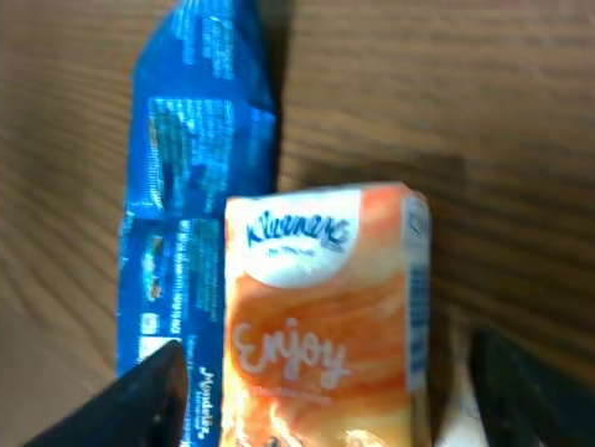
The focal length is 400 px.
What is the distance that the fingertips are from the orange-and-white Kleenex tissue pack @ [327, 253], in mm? 27
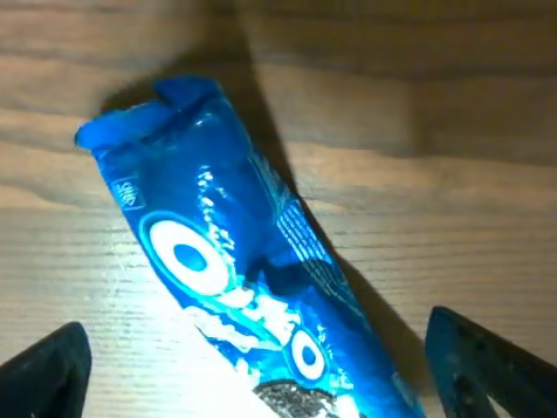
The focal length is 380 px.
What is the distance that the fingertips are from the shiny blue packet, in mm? 24
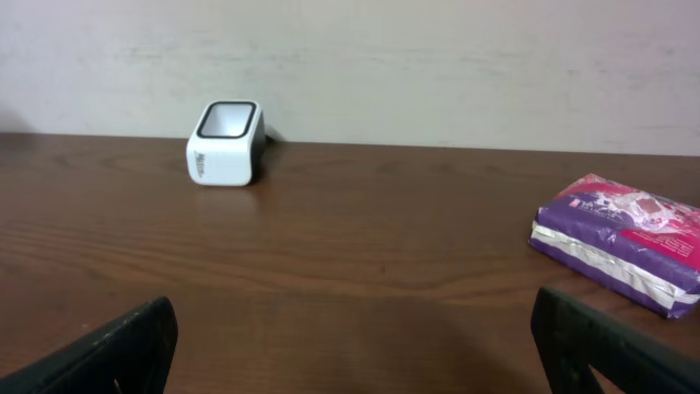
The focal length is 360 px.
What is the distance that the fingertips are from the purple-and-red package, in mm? 323
